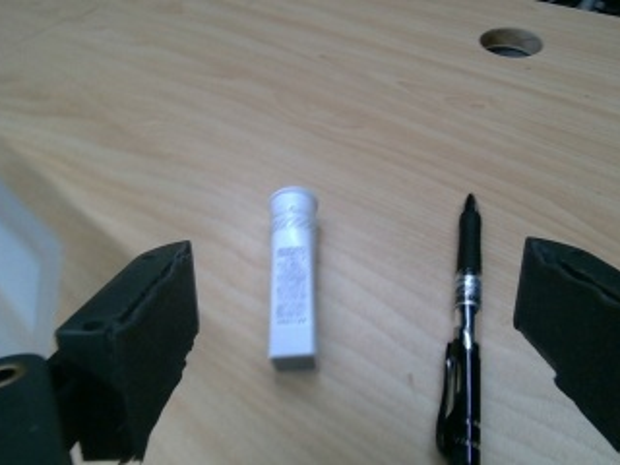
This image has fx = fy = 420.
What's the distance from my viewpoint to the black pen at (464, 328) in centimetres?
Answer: 18.3 centimetres.
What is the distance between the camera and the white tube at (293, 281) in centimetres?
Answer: 18.8 centimetres.
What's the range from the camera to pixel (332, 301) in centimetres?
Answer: 20.4 centimetres.
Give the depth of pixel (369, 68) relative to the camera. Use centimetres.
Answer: 33.1 centimetres.
